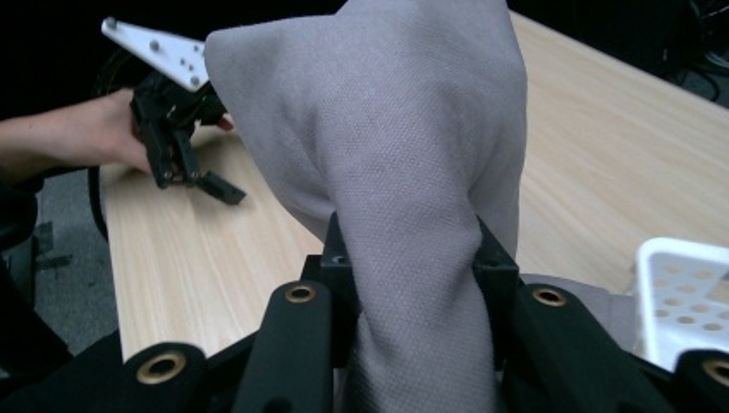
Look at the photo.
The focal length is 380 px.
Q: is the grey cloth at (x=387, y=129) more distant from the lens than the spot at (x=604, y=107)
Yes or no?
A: no
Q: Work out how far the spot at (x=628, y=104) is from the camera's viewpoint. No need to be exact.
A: 39 cm
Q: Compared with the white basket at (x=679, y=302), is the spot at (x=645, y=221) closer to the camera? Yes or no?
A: no
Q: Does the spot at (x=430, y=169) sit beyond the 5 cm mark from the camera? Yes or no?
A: yes
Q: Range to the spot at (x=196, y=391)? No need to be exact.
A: 5 cm
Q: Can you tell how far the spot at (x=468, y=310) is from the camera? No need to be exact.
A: 7 cm
